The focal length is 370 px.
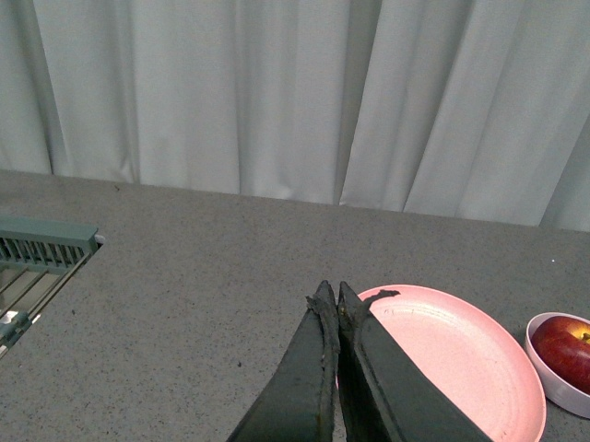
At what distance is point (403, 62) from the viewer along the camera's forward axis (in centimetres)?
57.5

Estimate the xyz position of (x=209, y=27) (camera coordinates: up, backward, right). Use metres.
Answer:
(0.317, -0.580, -0.134)

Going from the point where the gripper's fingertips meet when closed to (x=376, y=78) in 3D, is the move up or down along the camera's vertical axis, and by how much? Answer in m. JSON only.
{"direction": "up", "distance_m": 0.255}

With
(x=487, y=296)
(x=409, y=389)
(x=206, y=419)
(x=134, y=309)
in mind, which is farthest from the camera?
(x=487, y=296)

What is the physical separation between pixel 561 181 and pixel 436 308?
41.3 centimetres

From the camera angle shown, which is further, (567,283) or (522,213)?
(522,213)

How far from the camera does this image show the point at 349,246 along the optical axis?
2.020ft

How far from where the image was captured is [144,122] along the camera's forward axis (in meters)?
0.678

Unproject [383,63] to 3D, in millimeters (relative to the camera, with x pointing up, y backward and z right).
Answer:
(255, -573, 139)

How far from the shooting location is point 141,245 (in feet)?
1.915

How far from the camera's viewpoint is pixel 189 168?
2.372 ft

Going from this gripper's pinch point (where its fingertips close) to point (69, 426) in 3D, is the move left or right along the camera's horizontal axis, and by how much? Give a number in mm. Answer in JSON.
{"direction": "left", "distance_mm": 223}

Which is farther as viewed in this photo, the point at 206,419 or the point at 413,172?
the point at 413,172

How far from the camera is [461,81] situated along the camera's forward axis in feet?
1.879

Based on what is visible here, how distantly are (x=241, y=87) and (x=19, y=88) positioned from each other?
414mm

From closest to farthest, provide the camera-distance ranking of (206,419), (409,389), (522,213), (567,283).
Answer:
(409,389) → (206,419) → (567,283) → (522,213)

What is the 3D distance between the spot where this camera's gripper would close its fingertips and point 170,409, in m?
0.337

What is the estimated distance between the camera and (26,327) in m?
0.471

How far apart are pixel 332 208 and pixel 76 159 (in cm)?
52.1

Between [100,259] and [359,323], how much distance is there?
56.3 centimetres

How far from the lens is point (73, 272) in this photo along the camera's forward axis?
557mm

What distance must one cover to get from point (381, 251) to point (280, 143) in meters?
0.267

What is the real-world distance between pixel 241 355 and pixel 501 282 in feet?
1.352

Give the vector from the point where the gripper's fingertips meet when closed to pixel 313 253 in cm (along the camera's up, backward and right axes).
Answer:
(-2.5, -49.0, 2.1)

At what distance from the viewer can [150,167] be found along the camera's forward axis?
0.731m

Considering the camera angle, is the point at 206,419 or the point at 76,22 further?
the point at 76,22

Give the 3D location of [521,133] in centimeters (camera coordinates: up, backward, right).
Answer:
(15.9, -61.9, 38.5)
